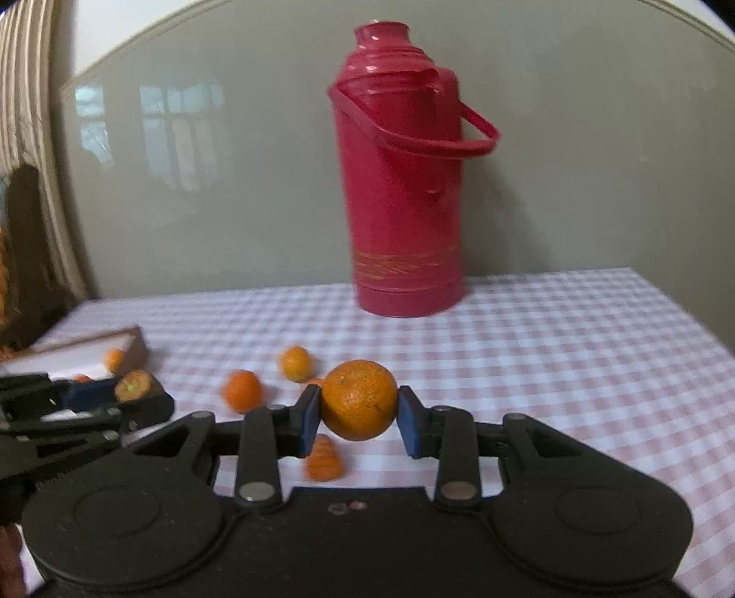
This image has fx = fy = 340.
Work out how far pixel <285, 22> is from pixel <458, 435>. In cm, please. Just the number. 60.7
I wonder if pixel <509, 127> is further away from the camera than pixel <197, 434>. Yep.
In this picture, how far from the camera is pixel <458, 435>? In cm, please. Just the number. 8.1
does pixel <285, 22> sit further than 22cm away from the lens Yep.
